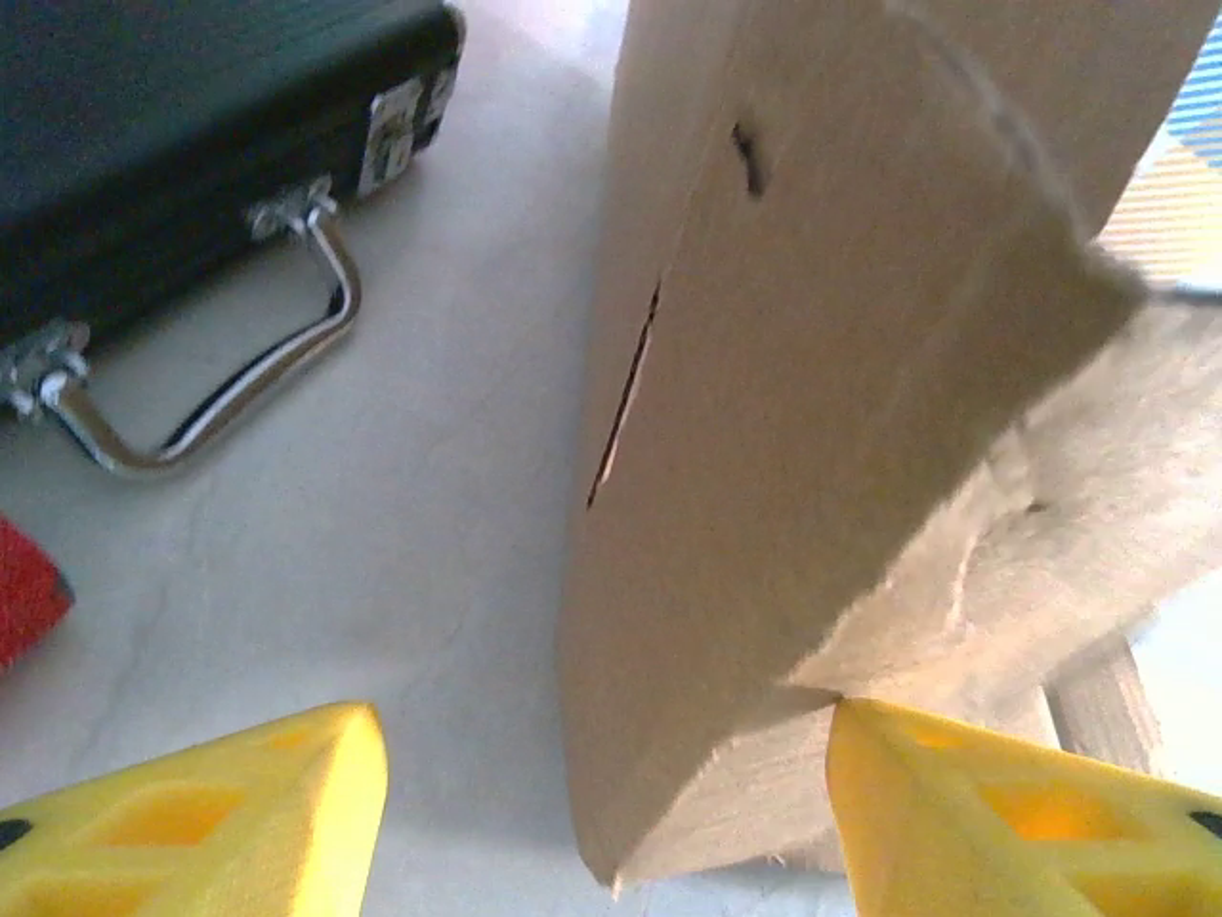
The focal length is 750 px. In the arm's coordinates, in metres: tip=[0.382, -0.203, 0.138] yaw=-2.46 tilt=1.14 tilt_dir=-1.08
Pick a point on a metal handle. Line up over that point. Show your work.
Metal handle: at (249, 383)
Spot straight below the gripper: (417, 882)
Offset right in the image ≈ -0.071 m
Offset up in the image ≈ 0.124 m
Image right, in the arm's axes = (cos(yaw), sin(yaw)) = (cos(-2.46), sin(-2.46)) = (-0.777, -0.630)
Image up, in the arm's axes = (-sin(yaw), cos(yaw)) = (0.630, -0.777)
Move = offset right × image right + offset up × image up = -0.071 × (-0.777, -0.630) + 0.124 × (0.630, -0.777) = (0.133, -0.052) m
Target = tip + move = (0.382, -0.203) + (0.133, -0.052) = (0.515, -0.255) m
Length of the move = √(0.133² + (-0.052)²) = 0.143 m
Lined up before the move (within 0.02 m)? 0.143 ≥ 0.02, so no
